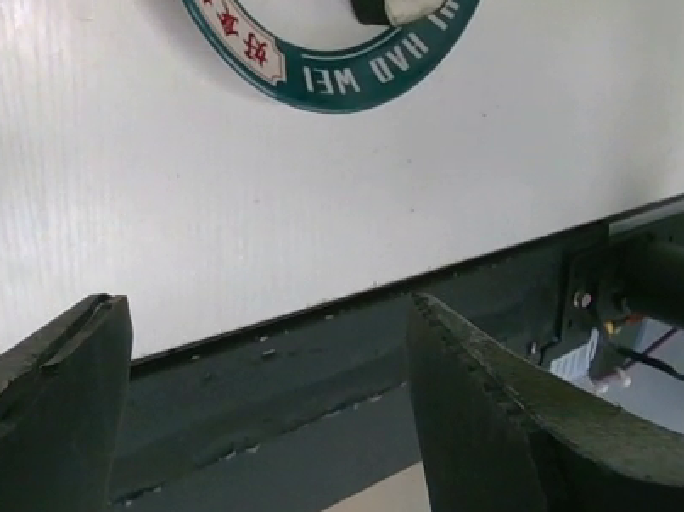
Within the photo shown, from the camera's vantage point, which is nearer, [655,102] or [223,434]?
[223,434]

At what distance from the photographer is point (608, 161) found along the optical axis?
552 millimetres

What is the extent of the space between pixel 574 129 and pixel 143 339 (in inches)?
12.99

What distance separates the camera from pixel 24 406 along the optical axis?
8.6cm

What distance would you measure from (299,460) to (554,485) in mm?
367

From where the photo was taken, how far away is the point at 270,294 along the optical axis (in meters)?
0.372

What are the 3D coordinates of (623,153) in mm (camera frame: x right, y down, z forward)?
(207, -77, 564)

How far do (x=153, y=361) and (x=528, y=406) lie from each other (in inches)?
10.79

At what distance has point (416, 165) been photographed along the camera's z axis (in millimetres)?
415

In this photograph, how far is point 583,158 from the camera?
0.530 m

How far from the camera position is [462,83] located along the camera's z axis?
1.380 feet

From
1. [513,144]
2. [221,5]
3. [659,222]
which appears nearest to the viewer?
[221,5]

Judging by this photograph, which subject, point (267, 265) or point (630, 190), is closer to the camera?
point (267, 265)

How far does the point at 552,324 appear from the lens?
56.8 centimetres

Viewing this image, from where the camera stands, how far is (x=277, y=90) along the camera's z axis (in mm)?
306

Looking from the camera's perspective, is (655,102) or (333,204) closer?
(333,204)

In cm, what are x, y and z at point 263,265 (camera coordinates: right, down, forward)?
(-3.9, 0.4, 36.2)

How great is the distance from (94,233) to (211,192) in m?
0.057

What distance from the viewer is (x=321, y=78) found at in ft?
1.084

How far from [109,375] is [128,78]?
0.614 ft

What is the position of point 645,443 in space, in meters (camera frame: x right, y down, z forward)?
(0.030, 0.019, 0.078)

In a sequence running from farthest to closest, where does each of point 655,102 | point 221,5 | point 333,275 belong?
point 655,102 → point 333,275 → point 221,5

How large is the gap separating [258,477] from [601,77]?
13.67 inches
